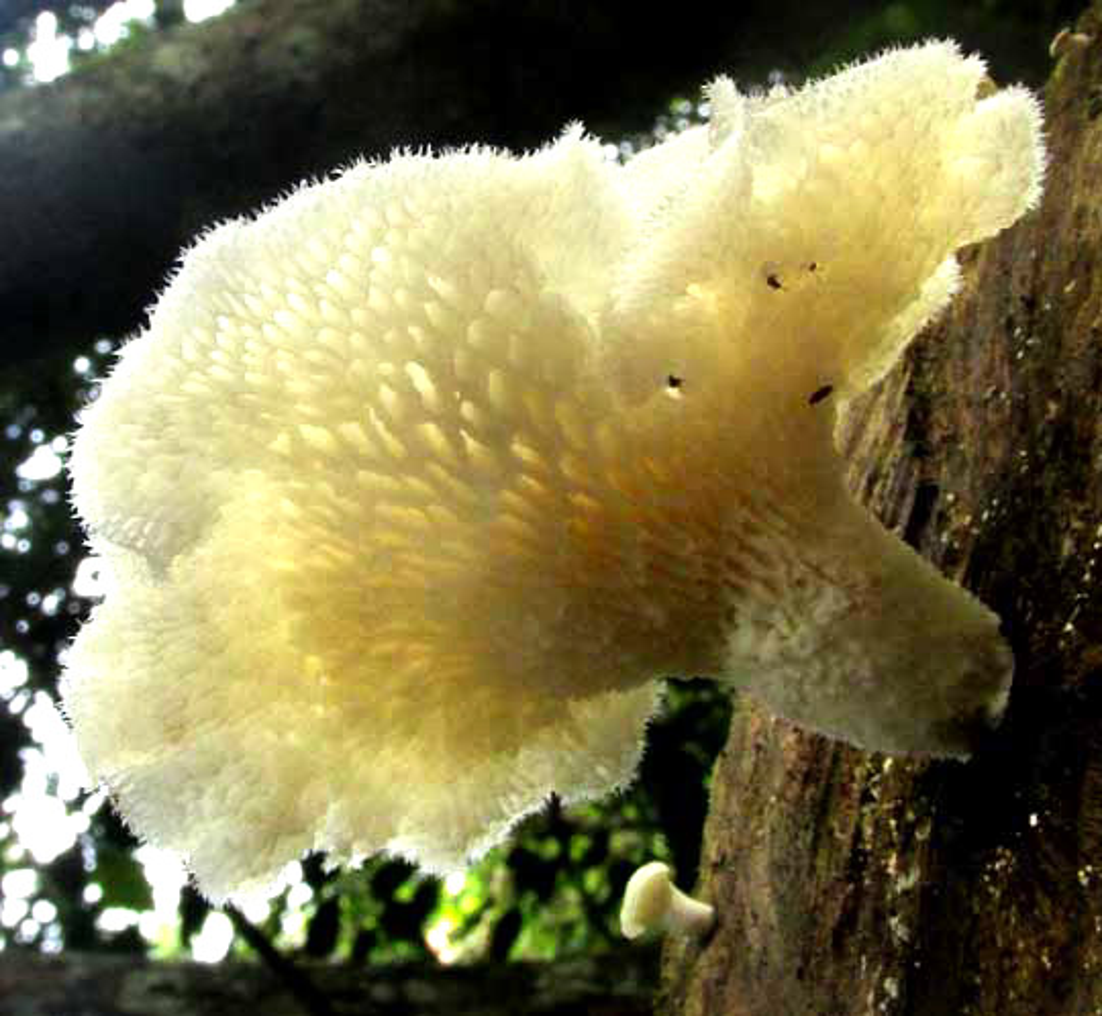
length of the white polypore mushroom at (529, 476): 80 millimeters.
